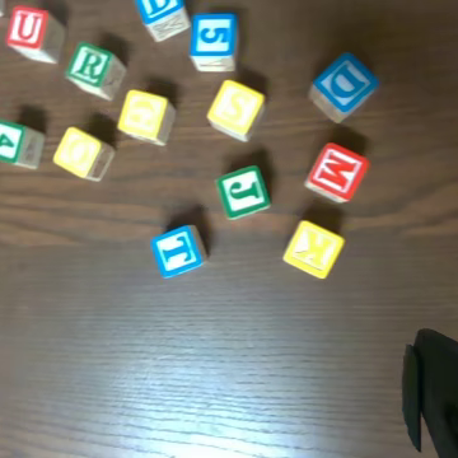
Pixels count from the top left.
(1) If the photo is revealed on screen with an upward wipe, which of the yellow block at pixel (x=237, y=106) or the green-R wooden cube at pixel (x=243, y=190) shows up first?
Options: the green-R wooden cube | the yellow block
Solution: the green-R wooden cube
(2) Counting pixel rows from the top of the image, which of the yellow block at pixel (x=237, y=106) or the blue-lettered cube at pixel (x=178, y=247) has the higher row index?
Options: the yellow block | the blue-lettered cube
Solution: the blue-lettered cube
